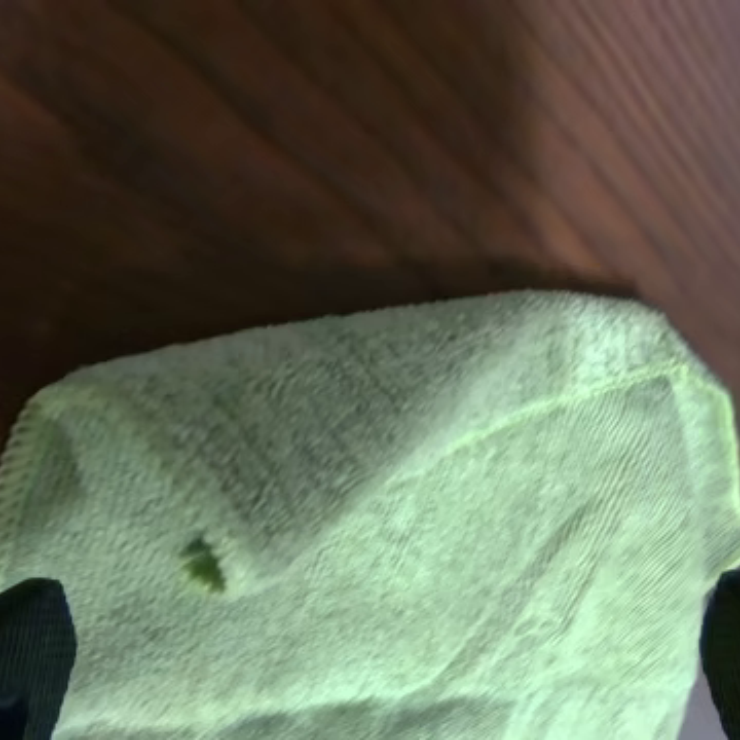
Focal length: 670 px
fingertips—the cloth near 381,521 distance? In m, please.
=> The fingertips are 0.06 m from the cloth near 381,521.
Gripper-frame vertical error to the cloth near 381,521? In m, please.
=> The gripper's vertical error to the cloth near 381,521, expressed in its own frame, is 0.03 m down.
